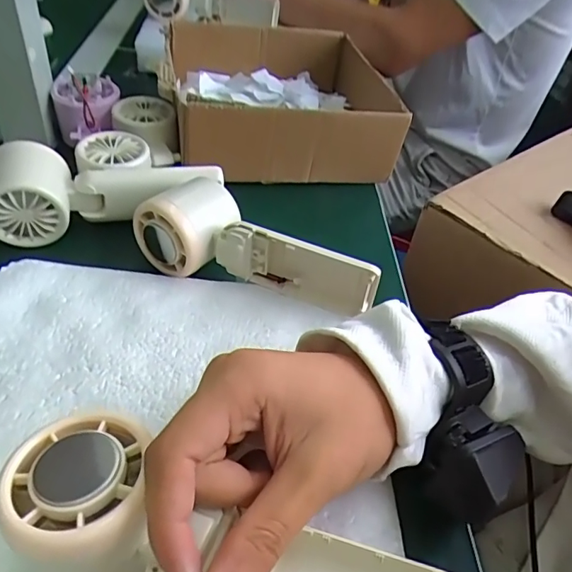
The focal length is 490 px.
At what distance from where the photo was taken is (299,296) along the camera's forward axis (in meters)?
0.34

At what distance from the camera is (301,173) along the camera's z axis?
443 millimetres

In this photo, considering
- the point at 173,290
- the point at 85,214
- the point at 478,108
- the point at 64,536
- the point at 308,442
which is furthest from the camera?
the point at 478,108

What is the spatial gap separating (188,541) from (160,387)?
121 millimetres

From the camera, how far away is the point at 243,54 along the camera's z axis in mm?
559

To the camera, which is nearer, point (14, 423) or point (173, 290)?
point (14, 423)

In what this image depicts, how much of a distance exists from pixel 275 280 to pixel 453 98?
61.1 centimetres

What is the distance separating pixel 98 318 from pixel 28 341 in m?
0.04

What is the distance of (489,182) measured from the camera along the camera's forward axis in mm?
520

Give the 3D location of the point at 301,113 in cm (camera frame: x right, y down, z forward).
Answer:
(1.2, -13.7, 39.2)

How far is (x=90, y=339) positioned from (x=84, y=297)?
3.5 centimetres

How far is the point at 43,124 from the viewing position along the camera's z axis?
1.375ft

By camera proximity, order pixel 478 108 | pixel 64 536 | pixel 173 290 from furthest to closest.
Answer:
1. pixel 478 108
2. pixel 173 290
3. pixel 64 536

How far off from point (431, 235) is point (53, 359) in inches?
14.16

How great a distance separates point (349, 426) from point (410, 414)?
1.18 inches

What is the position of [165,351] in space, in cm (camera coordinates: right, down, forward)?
(-7.1, 3.9, 29.3)

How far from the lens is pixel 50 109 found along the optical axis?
42.5cm

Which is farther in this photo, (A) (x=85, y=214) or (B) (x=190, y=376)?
(A) (x=85, y=214)

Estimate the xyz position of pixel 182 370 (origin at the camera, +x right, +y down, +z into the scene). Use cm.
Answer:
(-5.9, 4.9, 28.5)

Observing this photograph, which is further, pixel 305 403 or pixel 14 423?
pixel 14 423

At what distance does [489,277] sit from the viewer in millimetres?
486

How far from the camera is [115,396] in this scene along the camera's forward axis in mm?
268

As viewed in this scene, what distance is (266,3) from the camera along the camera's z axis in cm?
58.1
